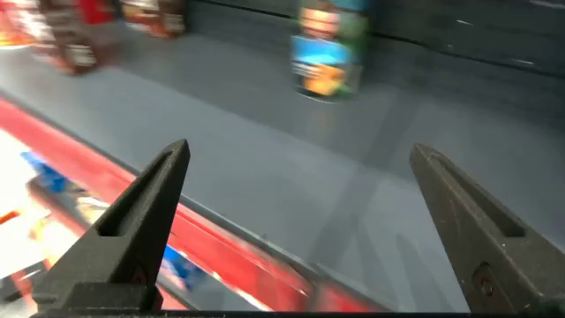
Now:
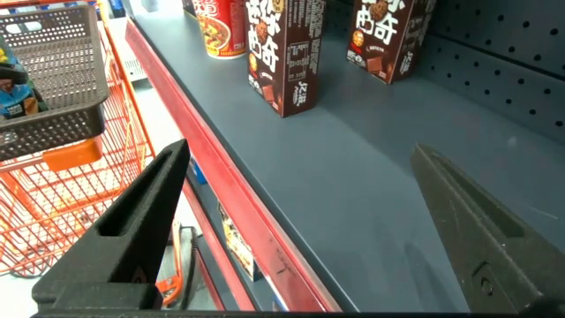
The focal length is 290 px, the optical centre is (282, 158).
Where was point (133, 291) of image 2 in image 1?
on the gripper
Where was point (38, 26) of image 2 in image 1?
out of view
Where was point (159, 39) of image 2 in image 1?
out of view
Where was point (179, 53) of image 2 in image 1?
out of view
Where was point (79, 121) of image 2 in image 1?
out of view
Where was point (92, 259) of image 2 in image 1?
on the gripper
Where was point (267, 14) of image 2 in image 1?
out of view
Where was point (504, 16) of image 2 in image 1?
out of view
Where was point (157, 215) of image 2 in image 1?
on the gripper
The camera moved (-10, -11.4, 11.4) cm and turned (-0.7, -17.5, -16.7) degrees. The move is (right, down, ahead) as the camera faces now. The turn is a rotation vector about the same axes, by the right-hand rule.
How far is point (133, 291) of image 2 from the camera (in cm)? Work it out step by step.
Match in image 1: it moves with the camera, so can't triangulate
Estimated depth ~ 6.1 cm
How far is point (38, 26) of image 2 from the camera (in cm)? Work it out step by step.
Match in image 1: out of view, so can't triangulate
Estimated depth ~ 72.1 cm
